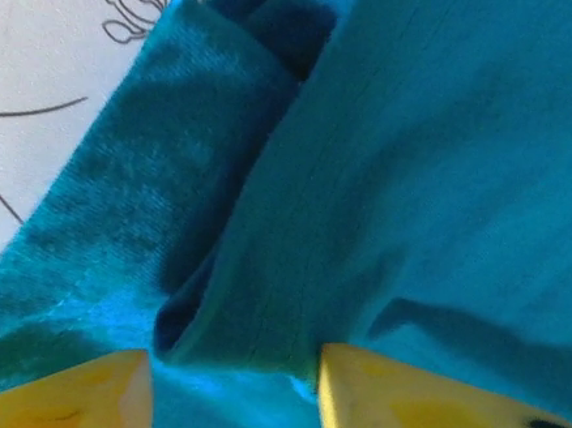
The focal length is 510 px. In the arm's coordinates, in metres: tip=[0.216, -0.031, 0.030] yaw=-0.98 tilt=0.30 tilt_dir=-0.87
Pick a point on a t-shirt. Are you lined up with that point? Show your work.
T-shirt: at (457, 133)
Spot straight below the gripper: (236, 372)
Error right in the image: about 0.049 m
Error up in the image: about 0.038 m
Image right, in the arm's axes = (cos(yaw), sin(yaw)) = (cos(-0.98), sin(-0.98)) = (0.557, -0.830)
Image up, in the arm's axes = (-sin(yaw), cos(yaw)) = (0.830, 0.557)
Move = error right * image right + error up * image up = 0.049 * (0.557, -0.830) + 0.038 * (0.830, 0.557) = (0.059, -0.020) m
Goal = tip + move = (0.216, -0.031) + (0.059, -0.020) = (0.275, -0.051) m
Distance to move = sqrt(0.059^2 + (-0.020)^2) = 0.062 m
Lined up (within 0.02 m)? 0.062 >= 0.02, so no
